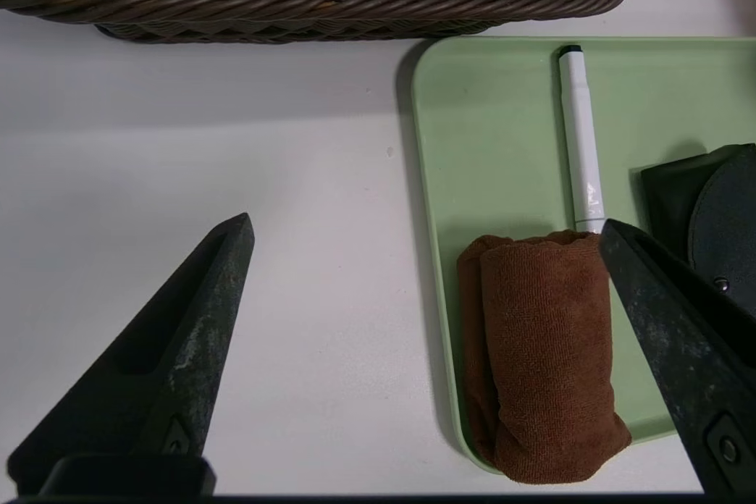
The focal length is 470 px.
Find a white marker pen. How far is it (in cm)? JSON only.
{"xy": [574, 86], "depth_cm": 30.3}
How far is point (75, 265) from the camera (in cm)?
24.2
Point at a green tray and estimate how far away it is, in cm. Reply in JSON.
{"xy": [694, 95], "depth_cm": 34.1}
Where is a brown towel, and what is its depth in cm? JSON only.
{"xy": [549, 429], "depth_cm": 23.2}
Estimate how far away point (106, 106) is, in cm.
25.2
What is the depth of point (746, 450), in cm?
7.3
